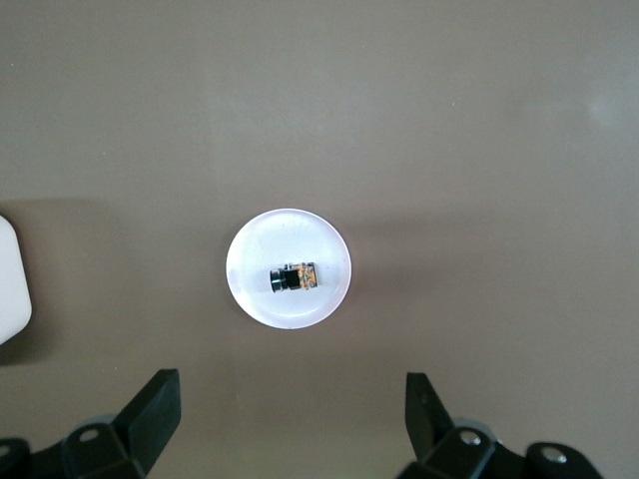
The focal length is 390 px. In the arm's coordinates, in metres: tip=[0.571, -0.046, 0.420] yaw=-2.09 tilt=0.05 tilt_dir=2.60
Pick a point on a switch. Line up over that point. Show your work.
Switch: at (293, 278)
Going straight down, the gripper lands at: (312, 234)
Gap right in the image: about -0.029 m
Gap up in the image: about -0.060 m
Image right, in the arm's axes = (cos(yaw), sin(yaw)) = (cos(-2.09), sin(-2.09)) = (-0.496, -0.868)
Image up, in the arm's axes = (-sin(yaw), cos(yaw)) = (0.868, -0.496)
Move = gap right * image right + gap up * image up = -0.029 * (-0.496, -0.868) + (-0.060) * (0.868, -0.496) = (-0.038, 0.055) m
Goal = tip + move = (0.571, -0.046) + (-0.038, 0.055) = (0.533, 0.009) m
Distance to move = sqrt((-0.038)^2 + 0.055^2) = 0.067 m
Already lined up (within 0.02 m)? 0.067 >= 0.02, so no
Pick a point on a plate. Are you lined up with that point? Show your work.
Plate: at (263, 247)
Going straight down, the gripper lands at: (312, 234)
Gap right in the image: about -0.074 m
Gap up in the image: about -0.019 m
Image right, in the arm's axes = (cos(yaw), sin(yaw)) = (cos(-2.09), sin(-2.09)) = (-0.496, -0.868)
Image up, in the arm's axes = (-sin(yaw), cos(yaw)) = (0.868, -0.496)
Move = gap right * image right + gap up * image up = -0.074 * (-0.496, -0.868) + (-0.019) * (0.868, -0.496) = (0.020, 0.074) m
Goal = tip + move = (0.571, -0.046) + (0.020, 0.074) = (0.591, 0.028) m
Distance to move = sqrt(0.020^2 + 0.074^2) = 0.077 m
Lined up (within 0.02 m)? 0.077 >= 0.02, so no
